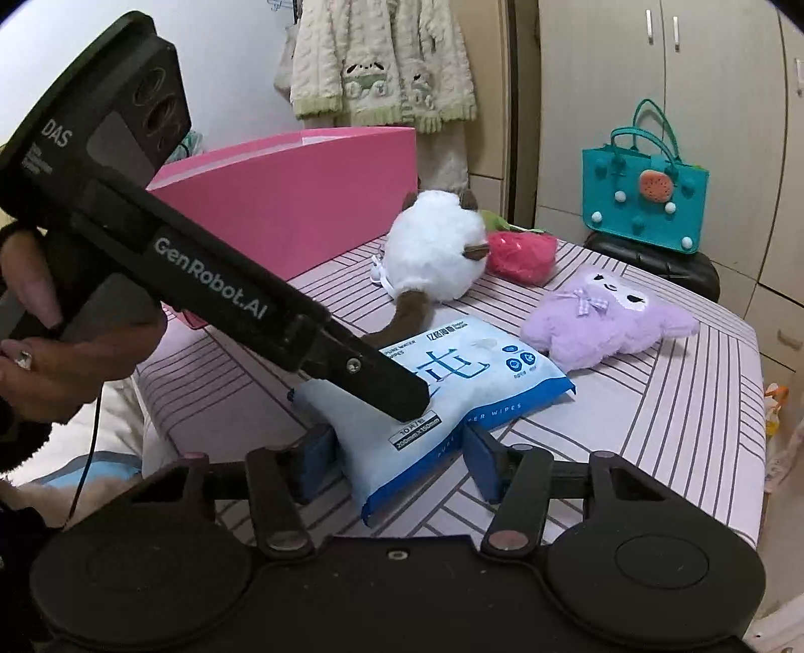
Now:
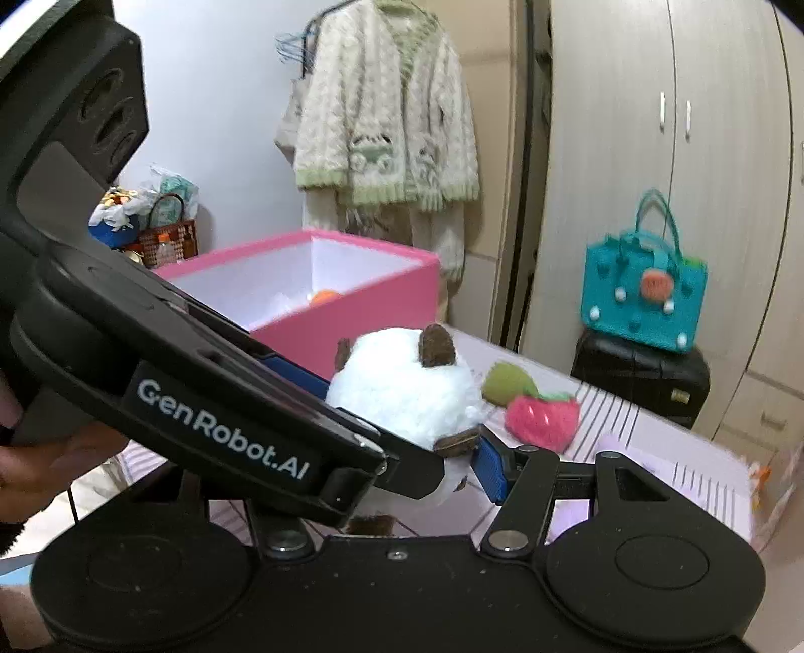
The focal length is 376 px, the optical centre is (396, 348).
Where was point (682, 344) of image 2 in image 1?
[687, 245]
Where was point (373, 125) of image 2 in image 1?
[364, 54]
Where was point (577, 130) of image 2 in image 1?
[566, 47]
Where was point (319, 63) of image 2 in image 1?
[307, 3]
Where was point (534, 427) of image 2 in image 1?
[505, 253]
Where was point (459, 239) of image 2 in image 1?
[462, 161]
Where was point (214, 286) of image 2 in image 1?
hidden
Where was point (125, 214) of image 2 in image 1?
hidden
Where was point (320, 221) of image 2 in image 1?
hidden
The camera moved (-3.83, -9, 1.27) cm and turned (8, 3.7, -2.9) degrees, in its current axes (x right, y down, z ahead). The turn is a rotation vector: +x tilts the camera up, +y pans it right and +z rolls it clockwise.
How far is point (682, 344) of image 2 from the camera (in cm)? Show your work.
In image 1: (687, 245)
Lens distortion: too large to triangulate
Estimated depth ≈ 64.9 cm
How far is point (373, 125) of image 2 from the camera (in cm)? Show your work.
In image 1: (364, 54)
Lens distortion: too large to triangulate
Estimated depth ≈ 82.3 cm
